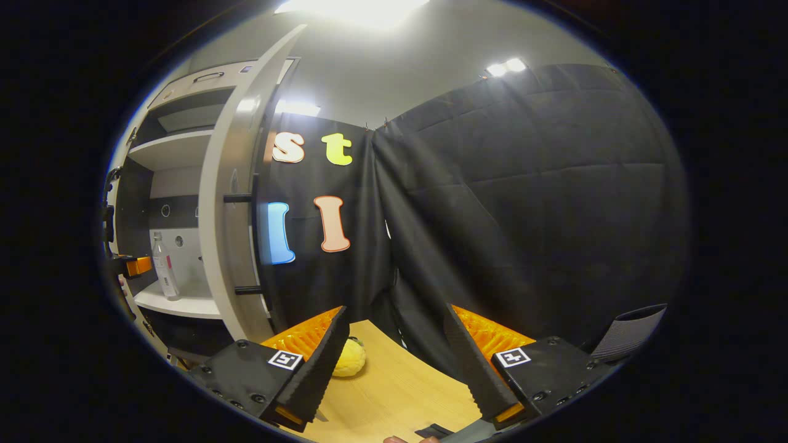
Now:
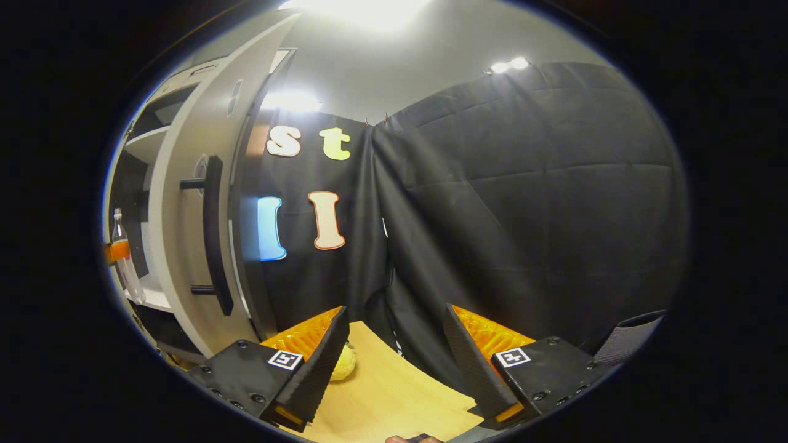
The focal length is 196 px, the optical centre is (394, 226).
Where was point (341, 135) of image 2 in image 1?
[343, 140]
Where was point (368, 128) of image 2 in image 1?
[368, 133]
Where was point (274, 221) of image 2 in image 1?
[283, 225]
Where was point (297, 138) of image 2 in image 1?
[300, 144]
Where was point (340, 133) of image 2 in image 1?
[342, 139]
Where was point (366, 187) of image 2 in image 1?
[369, 191]
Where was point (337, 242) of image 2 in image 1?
[342, 244]
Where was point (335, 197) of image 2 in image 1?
[339, 201]
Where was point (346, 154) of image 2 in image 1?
[348, 159]
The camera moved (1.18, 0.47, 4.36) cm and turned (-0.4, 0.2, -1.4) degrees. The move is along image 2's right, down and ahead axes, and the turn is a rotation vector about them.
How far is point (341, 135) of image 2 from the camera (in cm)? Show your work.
Match in image 1: (343, 140)
Lens distortion: too large to triangulate
Estimated depth ≈ 105.8 cm
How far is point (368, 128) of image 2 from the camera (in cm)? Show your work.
Match in image 1: (368, 133)
Lens distortion: too large to triangulate
Estimated depth ≈ 121.6 cm
